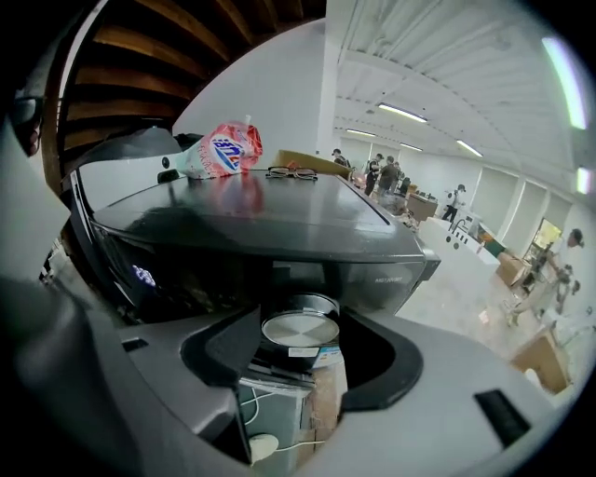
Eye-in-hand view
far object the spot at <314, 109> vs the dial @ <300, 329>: spot at <314, 109>
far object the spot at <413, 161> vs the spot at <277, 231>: spot at <413, 161>
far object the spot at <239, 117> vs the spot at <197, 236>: spot at <239, 117>
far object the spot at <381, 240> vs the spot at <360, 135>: spot at <360, 135>
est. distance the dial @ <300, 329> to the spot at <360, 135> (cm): 704
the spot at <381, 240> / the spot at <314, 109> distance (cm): 162
